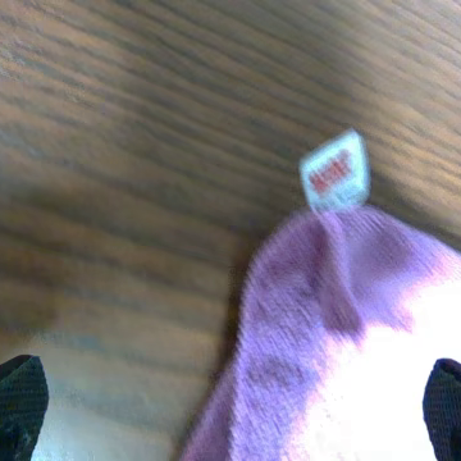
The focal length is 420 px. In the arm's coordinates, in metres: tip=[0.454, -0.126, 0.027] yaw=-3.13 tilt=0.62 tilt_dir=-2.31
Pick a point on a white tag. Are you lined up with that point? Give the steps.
White tag: at (334, 172)
Where the gripper would land, going straight down: (176, 338)
Error right in the image ≈ 0.058 m
Error up in the image ≈ 0.054 m
Image right, in the arm's axes = (cos(yaw), sin(yaw)) = (cos(-3.13), sin(-3.13)) = (-1.000, -0.012)
Image up, in the arm's axes = (-sin(yaw), cos(yaw)) = (0.012, -1.000)
Move = error right · image right + error up · image up = 0.058 · (-1.000, -0.012) + 0.054 · (0.012, -1.000) = (-0.057, -0.055) m
Goal = tip + move = (0.454, -0.126) + (-0.057, -0.055) = (0.397, -0.181) m
Distance to move = √((-0.057)² + (-0.055)²) = 0.079 m
Lined up (within 0.02 m)? 0.079 ≥ 0.02, so no
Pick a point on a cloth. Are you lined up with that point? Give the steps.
Cloth: at (369, 302)
Where the gripper would land, going straight down: (176, 338)
Error right in the image ≈ 0.069 m
Error up in the image ≈ 0.008 m
Image right, in the arm's axes = (cos(yaw), sin(yaw)) = (cos(-3.13), sin(-3.13)) = (-1.000, -0.012)
Image up, in the arm's axes = (-sin(yaw), cos(yaw)) = (0.012, -1.000)
Move = error right · image right + error up · image up = 0.069 · (-1.000, -0.012) + 0.008 · (0.012, -1.000) = (-0.069, -0.009) m
Goal = tip + move = (0.454, -0.126) + (-0.069, -0.009) = (0.385, -0.135) m
Distance to move = √((-0.069)² + (-0.009)²) = 0.070 m
Lined up (within 0.02 m)? 0.070 ≥ 0.02, so no
